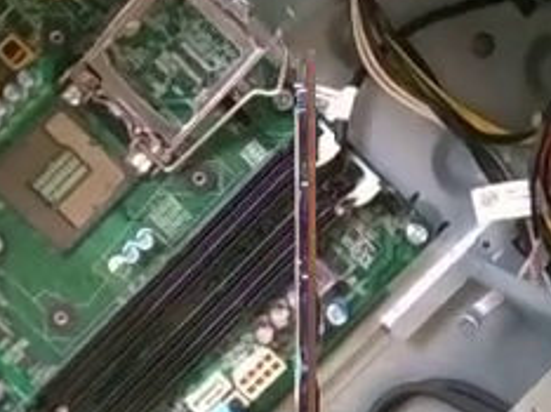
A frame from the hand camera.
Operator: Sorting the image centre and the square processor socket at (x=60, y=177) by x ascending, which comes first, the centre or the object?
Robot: The object.
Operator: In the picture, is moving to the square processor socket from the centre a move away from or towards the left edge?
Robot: Towards.
